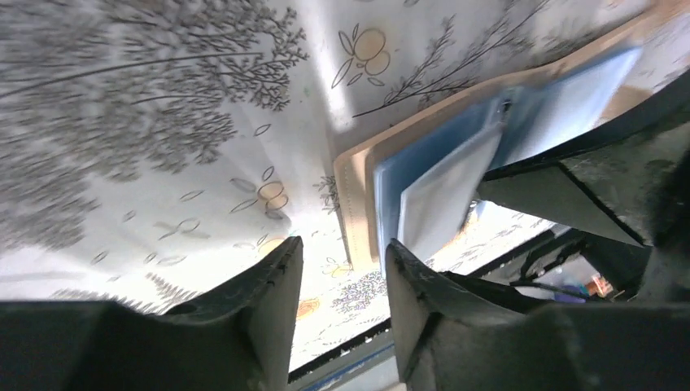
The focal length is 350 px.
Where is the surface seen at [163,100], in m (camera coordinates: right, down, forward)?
(-0.047, -0.025, 0.088)

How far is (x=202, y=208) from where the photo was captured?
0.397 ft

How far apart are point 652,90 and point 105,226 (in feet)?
0.951

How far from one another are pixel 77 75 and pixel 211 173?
43mm

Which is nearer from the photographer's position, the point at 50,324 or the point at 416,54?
the point at 50,324

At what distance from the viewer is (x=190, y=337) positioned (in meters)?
0.045

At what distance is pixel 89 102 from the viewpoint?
0.081 m

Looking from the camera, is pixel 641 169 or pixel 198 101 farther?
pixel 641 169

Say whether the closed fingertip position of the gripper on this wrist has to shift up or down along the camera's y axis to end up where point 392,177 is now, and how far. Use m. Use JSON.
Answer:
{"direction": "up", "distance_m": 0.027}

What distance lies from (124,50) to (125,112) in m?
0.016

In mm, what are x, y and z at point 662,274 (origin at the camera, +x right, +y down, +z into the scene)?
(114, 27, 124)

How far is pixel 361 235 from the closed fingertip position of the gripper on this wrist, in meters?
0.034

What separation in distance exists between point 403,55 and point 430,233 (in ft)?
0.305

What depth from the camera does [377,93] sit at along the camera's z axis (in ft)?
0.386

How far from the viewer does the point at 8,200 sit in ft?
0.294

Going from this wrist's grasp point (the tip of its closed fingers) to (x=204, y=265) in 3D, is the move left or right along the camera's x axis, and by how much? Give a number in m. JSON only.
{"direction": "left", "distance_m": 0.057}

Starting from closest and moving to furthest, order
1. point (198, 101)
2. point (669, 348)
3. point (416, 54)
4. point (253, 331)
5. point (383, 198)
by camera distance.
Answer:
point (669, 348) → point (253, 331) → point (198, 101) → point (416, 54) → point (383, 198)

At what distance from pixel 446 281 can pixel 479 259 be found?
0.785 ft

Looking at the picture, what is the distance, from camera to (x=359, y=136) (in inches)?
5.08

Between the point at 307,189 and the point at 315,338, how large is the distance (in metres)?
0.178

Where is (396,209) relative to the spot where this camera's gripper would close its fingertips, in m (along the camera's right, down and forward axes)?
(0.024, -0.014, 0.006)

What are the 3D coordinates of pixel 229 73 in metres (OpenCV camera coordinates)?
(-0.031, -0.033, 0.091)

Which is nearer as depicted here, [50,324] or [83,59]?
[50,324]

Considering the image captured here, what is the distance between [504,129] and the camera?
0.508ft

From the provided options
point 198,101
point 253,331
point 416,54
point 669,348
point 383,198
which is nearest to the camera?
point 669,348

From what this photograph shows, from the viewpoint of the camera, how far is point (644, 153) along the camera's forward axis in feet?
0.364

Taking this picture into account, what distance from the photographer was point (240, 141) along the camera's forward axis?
108mm
